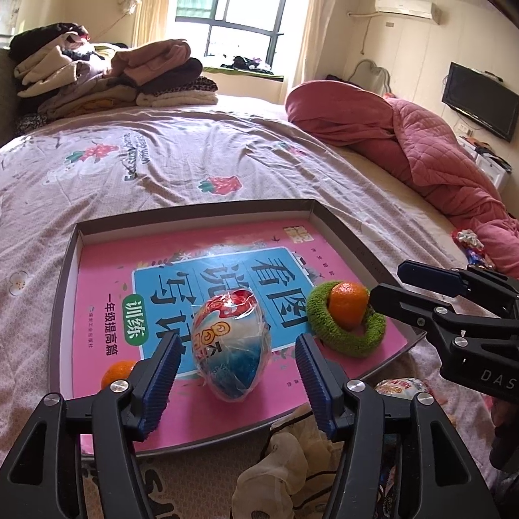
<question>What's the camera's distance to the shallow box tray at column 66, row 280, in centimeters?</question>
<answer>17.8 cm</answer>
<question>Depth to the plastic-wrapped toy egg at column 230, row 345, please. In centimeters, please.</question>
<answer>12.9 cm</answer>
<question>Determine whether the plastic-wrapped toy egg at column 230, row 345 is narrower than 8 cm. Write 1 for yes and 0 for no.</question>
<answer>1</answer>
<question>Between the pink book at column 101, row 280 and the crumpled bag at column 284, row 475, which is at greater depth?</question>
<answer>the pink book</answer>
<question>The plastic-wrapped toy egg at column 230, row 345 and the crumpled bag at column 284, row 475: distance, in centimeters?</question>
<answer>7.6 cm</answer>
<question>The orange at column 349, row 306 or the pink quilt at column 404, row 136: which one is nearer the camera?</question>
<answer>the orange</answer>
